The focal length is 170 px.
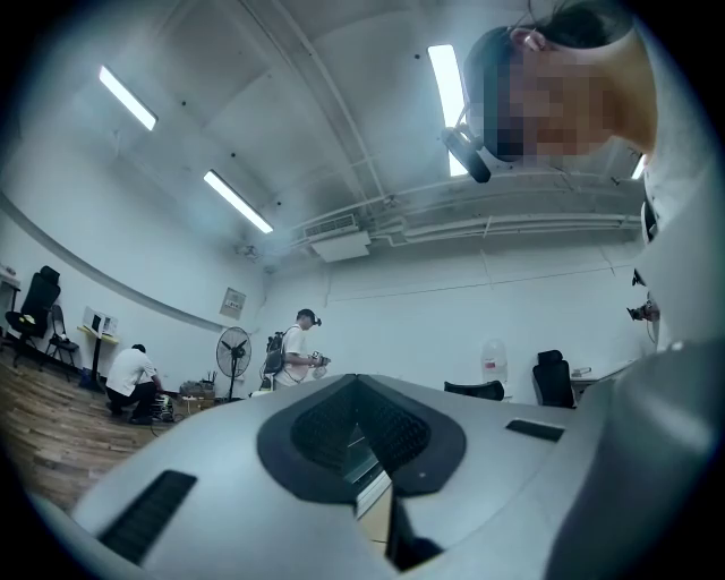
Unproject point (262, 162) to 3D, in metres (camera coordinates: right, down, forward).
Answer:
(-1.401, -1.826, 1.906)

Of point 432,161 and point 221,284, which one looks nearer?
point 432,161

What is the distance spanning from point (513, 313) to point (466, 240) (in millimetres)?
1364

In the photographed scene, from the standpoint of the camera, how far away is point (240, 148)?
5.441 ft

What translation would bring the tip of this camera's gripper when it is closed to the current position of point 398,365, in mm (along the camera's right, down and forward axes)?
(509, 979, 2067)

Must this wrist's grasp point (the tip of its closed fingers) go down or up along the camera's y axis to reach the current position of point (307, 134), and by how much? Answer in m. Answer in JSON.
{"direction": "up", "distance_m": 1.999}

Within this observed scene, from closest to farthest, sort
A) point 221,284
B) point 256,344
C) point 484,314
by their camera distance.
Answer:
point 484,314 → point 221,284 → point 256,344

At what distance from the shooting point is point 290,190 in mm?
2378

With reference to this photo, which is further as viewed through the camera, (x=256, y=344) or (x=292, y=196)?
(x=256, y=344)

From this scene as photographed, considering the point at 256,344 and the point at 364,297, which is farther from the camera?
the point at 256,344

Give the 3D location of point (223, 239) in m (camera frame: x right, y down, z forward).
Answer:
(-2.812, -1.036, 2.893)

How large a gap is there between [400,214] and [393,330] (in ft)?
5.689

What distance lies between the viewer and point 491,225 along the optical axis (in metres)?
1.935

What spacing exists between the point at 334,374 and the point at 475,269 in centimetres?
267.8

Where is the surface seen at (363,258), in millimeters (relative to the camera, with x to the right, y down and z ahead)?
(54, -580, 3162)

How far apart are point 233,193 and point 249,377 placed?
344.5 cm

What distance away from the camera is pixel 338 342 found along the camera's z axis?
2.642m

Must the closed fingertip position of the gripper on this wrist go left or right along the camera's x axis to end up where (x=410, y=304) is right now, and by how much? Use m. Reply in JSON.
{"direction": "right", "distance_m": 0.742}

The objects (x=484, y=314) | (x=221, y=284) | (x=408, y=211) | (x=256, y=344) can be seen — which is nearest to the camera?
(x=484, y=314)

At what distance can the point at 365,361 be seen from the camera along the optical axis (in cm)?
235.9

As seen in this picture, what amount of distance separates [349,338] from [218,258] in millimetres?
3010

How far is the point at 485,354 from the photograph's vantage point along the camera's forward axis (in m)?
1.634

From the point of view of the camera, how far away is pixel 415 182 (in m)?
2.292

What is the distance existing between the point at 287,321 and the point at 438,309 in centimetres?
277.3

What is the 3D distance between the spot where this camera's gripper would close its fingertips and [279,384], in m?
1.816

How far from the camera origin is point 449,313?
2.195m

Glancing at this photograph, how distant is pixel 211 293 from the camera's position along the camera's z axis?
8.713ft
